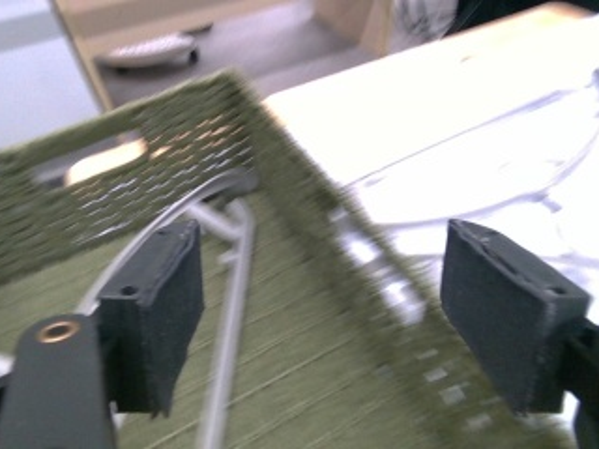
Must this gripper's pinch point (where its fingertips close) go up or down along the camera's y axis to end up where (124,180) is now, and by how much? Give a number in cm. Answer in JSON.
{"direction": "up", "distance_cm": 4.4}

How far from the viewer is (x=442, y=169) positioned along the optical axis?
1.313 ft

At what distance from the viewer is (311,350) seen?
0.273m

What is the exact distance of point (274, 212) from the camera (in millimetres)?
354

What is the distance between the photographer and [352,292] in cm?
26.2

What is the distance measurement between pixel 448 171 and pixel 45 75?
121.9 centimetres

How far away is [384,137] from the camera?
43.8 centimetres

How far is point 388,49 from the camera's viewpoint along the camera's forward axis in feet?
5.738

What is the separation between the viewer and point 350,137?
44.0cm

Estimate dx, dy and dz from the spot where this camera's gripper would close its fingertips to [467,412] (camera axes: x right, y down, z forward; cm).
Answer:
(7.4, 8.0, 7.8)

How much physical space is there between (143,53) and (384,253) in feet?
5.765

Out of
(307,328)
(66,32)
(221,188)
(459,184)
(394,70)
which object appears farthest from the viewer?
(66,32)

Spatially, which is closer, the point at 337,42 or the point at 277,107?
the point at 277,107

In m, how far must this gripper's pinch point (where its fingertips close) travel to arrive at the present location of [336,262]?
0.157

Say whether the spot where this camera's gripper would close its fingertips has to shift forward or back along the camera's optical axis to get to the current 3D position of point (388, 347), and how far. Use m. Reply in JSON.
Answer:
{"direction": "forward", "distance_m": 0.132}

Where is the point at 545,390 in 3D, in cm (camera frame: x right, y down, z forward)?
(4.4, 2.9, 7.3)

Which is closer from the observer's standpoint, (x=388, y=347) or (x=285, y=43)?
(x=388, y=347)

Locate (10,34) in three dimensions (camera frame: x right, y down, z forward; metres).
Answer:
(-0.768, -0.505, 1.036)

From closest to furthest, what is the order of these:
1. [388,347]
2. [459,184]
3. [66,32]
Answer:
[388,347] < [459,184] < [66,32]

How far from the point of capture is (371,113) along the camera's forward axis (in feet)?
1.537

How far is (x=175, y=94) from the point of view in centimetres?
29.9

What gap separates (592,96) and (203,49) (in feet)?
5.660

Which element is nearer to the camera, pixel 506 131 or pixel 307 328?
pixel 307 328

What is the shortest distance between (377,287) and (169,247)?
15.9 cm

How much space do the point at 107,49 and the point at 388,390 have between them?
1.328m

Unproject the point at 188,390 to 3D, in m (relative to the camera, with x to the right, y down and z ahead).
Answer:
(-0.072, 0.107, 0.258)

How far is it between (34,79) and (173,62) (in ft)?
2.474
